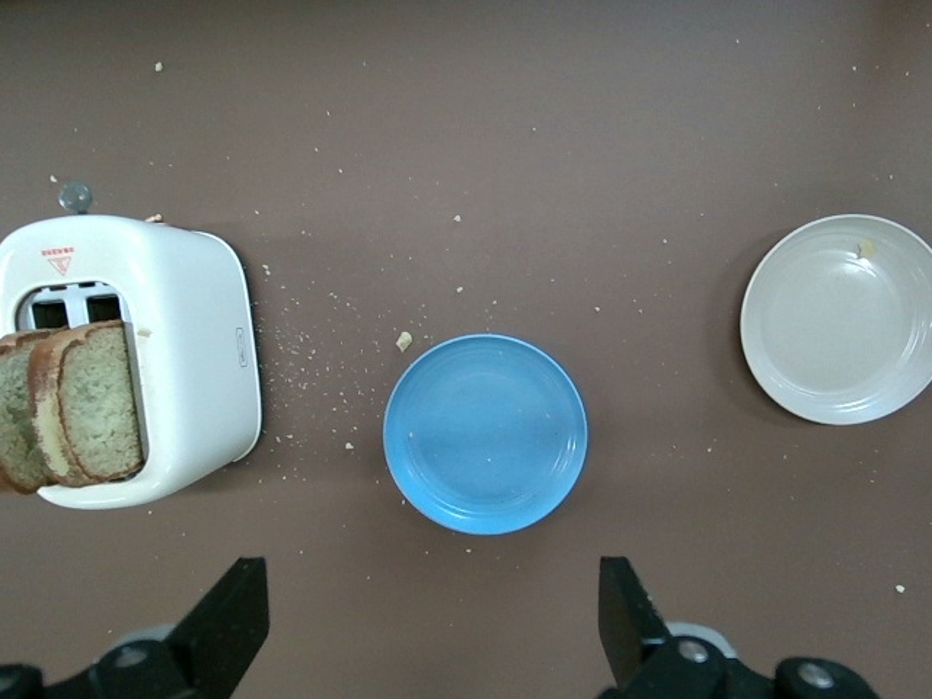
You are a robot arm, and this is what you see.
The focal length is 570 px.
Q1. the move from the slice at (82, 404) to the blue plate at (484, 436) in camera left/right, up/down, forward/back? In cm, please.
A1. right by 27.0 centimeters, down by 4.8 centimeters, forward by 19.5 centimeters

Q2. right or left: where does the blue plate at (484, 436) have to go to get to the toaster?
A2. left

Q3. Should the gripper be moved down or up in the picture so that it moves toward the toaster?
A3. up

